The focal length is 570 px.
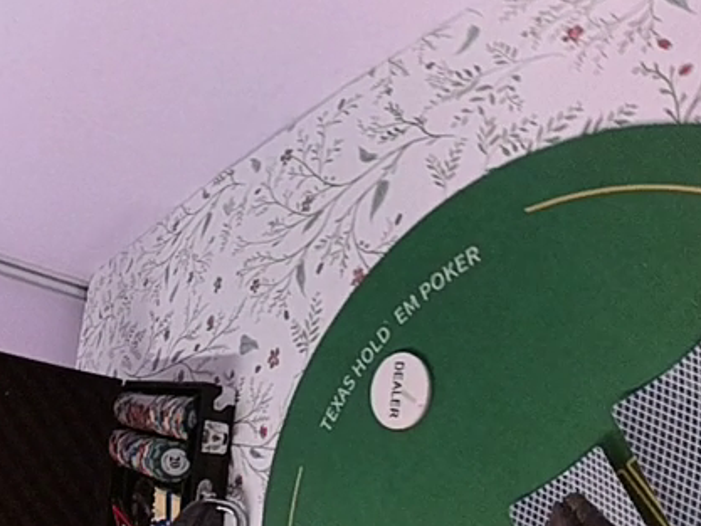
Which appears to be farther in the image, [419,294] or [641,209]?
[419,294]

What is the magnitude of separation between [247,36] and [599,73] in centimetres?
28.1

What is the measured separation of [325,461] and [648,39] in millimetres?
335

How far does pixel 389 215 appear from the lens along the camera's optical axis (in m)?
0.403

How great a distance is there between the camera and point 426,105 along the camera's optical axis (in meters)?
0.405

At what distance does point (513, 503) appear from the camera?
10.31 inches

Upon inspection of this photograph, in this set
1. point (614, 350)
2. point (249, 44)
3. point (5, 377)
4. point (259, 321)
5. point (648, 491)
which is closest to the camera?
point (648, 491)

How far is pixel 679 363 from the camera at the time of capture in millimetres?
220

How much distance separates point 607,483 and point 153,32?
45.6 centimetres

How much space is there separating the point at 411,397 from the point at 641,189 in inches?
6.91

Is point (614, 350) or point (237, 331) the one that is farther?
point (237, 331)

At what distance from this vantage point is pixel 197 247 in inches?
24.93

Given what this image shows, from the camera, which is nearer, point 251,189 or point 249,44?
point 249,44

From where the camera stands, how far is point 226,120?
21.59 inches

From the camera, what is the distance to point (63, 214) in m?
0.750

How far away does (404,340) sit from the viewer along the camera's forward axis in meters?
0.355

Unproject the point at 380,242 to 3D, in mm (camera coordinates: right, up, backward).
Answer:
(21, 14, -400)

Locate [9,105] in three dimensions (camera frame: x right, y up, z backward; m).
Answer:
(-0.366, 0.163, -0.522)

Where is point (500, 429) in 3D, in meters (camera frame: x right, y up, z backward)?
(0.077, -0.087, -0.285)

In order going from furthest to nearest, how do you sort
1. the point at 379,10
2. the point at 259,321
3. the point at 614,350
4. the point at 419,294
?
the point at 259,321
the point at 379,10
the point at 419,294
the point at 614,350

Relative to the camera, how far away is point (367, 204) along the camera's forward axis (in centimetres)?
42.4

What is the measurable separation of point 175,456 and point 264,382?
0.400ft

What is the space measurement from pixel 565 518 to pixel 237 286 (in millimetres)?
471
